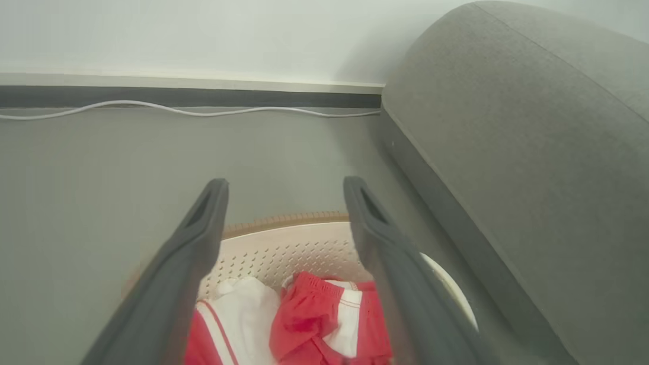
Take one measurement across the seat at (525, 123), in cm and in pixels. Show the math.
Physical size ≈ 49.7 cm
Edge pixels: (525, 5), (525, 342)
Size in pixels = 342 - 5 = 337 px
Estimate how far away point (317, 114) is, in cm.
69.7
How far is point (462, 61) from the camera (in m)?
0.436
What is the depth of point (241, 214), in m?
0.461
